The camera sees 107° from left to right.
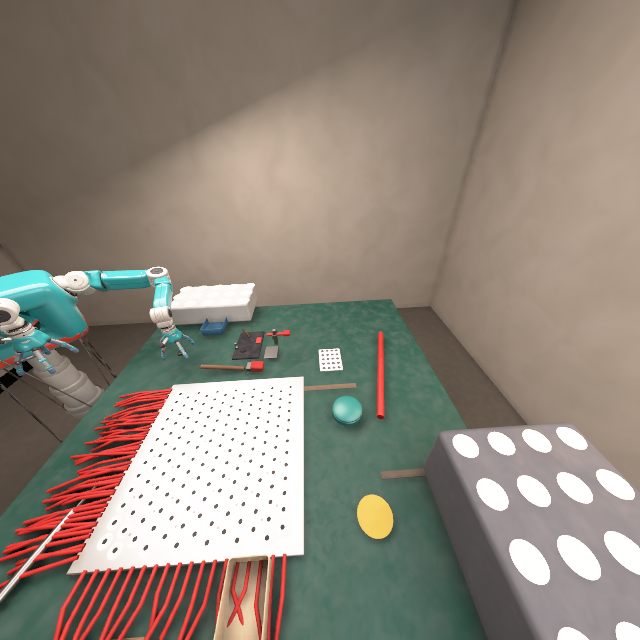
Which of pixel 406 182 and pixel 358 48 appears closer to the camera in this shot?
pixel 358 48

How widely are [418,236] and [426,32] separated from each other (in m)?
1.392

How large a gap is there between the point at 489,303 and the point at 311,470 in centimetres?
193.1

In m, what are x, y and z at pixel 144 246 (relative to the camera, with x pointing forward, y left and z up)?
(2.317, 1.719, 0.720)

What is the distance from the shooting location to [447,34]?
5.313ft

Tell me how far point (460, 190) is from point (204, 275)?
104.39 inches

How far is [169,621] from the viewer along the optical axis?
52.4 centimetres

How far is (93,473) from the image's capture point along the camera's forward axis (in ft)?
2.532

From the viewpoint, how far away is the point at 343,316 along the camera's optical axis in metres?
1.495

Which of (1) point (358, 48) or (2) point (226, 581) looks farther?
(1) point (358, 48)

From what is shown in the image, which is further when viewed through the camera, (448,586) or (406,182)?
(406,182)

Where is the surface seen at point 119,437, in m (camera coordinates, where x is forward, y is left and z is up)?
(0.872, 0.739, -0.433)

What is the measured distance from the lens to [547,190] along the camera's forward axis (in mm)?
1415

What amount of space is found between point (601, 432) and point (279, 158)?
272.8 cm

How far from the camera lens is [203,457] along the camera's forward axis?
2.666 feet

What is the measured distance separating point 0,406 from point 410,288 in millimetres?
3884

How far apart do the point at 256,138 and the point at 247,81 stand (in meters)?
0.325

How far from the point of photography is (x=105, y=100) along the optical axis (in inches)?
67.47

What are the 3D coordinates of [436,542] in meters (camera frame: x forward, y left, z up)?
(0.626, -0.308, -0.588)

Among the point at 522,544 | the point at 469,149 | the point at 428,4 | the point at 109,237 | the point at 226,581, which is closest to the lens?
the point at 522,544

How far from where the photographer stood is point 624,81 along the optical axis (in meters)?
1.051

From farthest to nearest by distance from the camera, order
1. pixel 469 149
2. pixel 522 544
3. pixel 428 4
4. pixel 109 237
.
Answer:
pixel 109 237 > pixel 469 149 > pixel 428 4 > pixel 522 544

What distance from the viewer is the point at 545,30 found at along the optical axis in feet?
4.504
